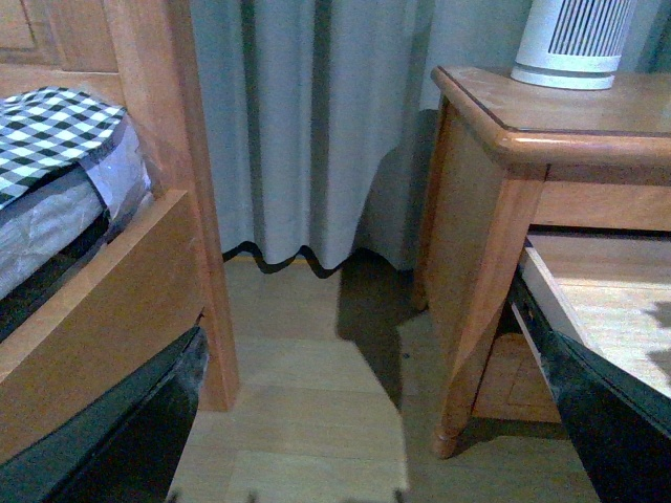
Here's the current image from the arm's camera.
Q: For this image, determine the depth of the spot at [321, 30]. Reply in plain English.
A: The z-distance from the camera to the spot at [321, 30] is 0.749 metres.
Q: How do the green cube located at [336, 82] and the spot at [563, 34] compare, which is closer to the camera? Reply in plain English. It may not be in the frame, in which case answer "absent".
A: absent
